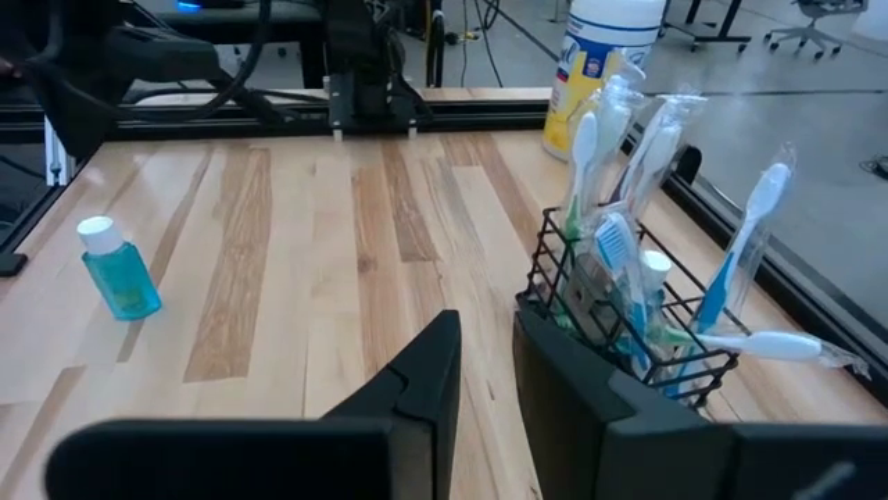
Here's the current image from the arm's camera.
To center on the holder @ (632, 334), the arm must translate right.
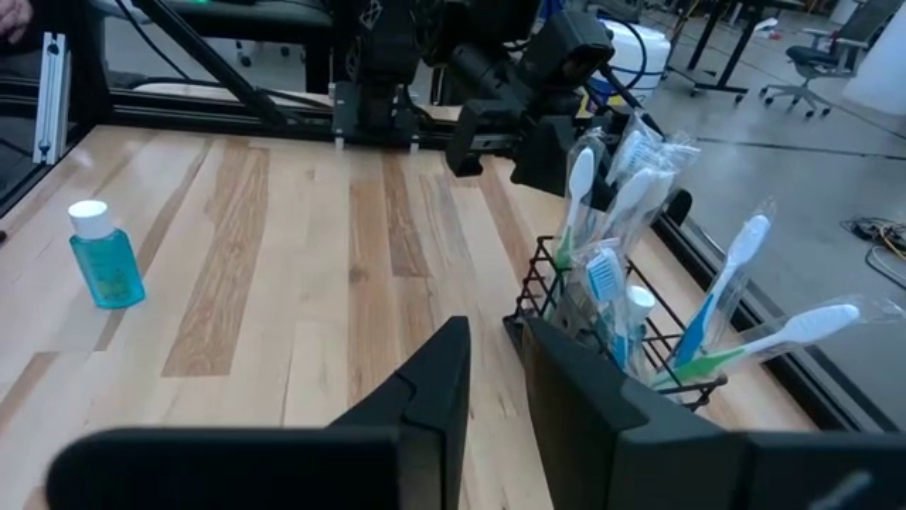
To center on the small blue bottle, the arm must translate left.
